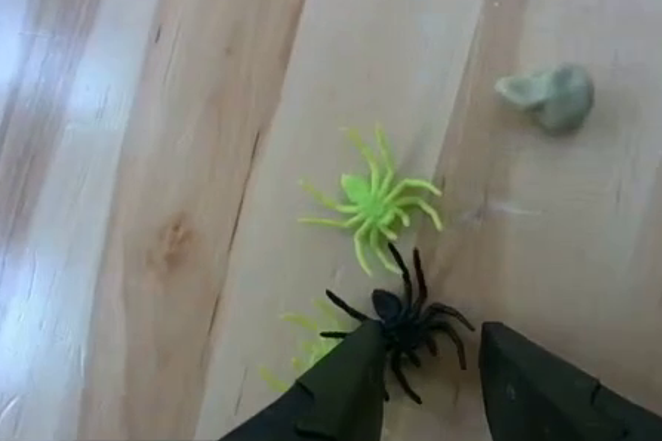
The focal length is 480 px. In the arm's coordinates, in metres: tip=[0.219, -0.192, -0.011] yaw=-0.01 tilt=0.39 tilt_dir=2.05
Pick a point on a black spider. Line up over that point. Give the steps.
Black spider: at (409, 323)
Spot straight below the gripper: (433, 343)
Error right in the image ≈ -0.006 m
Error up in the image ≈ 0.004 m
Image right, in the arm's axes = (cos(yaw), sin(yaw)) = (cos(-0.01), sin(-0.01)) = (1.000, -0.010)
Image up, in the arm's axes = (-sin(yaw), cos(yaw)) = (0.010, 1.000)
Move = error right × image right + error up × image up = -0.006 × (1.000, -0.010) + 0.004 × (0.010, 1.000) = (-0.006, 0.004) m
New position = tip + move = (0.219, -0.192) + (-0.006, 0.004) = (0.213, -0.188) m
Distance to move = √((-0.006)² + 0.004²) = 0.007 m
Lined up before moving (within 0.02 m)? 0.007 < 0.02, so yes
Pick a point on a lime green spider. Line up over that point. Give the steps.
Lime green spider: at (378, 212)
Spot straight below the gripper: (433, 343)
Error right in the image ≈ -0.013 m
Error up in the image ≈ 0.030 m
Image right, in the arm's axes = (cos(yaw), sin(yaw)) = (cos(-0.01), sin(-0.01)) = (1.000, -0.010)
Image up, in the arm's axes = (-sin(yaw), cos(yaw)) = (0.010, 1.000)
Move = error right × image right + error up × image up = -0.013 × (1.000, -0.010) + 0.030 × (0.010, 1.000) = (-0.013, 0.030) m
New position = tip + move = (0.219, -0.192) + (-0.013, 0.030) = (0.206, -0.162) m
Distance to move = √((-0.013)² + 0.030²) = 0.033 m
Lined up before moving (within 0.02 m)? 0.033 ≥ 0.02, so no
